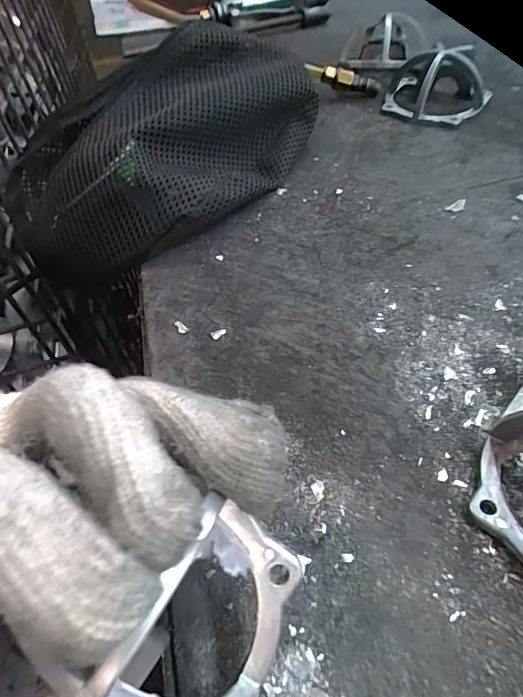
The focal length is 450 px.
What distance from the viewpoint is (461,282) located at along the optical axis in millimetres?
251

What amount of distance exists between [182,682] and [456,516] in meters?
0.11

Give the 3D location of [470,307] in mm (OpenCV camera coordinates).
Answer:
(111, -22, 238)

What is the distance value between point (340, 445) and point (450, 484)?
4.6 centimetres

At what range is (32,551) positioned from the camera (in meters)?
0.09

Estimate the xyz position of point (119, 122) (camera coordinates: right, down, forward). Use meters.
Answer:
(-0.095, -0.150, 0.297)

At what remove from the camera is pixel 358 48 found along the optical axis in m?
0.46

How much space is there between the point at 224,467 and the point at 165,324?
13.5 centimetres

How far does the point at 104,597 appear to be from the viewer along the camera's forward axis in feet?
0.29

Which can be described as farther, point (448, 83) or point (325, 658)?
point (448, 83)

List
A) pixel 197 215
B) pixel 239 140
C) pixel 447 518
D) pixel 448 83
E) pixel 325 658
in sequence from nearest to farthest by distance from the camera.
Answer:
1. pixel 325 658
2. pixel 447 518
3. pixel 197 215
4. pixel 239 140
5. pixel 448 83

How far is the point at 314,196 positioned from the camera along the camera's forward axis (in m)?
0.32

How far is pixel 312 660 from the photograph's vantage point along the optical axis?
146 millimetres

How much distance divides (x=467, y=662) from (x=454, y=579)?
0.079 ft

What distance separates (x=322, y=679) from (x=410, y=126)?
38.2 cm

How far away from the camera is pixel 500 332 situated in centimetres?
22.6

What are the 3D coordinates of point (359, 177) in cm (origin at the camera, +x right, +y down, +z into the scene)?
(7.2, -12.6, 32.9)

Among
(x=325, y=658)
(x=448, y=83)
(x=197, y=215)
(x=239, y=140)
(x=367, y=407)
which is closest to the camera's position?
(x=325, y=658)

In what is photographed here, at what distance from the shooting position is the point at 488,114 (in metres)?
0.36

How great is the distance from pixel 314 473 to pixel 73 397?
0.11m

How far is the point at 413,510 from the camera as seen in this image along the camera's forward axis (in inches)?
6.89

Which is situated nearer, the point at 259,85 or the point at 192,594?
the point at 192,594

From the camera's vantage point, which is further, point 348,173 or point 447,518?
point 348,173
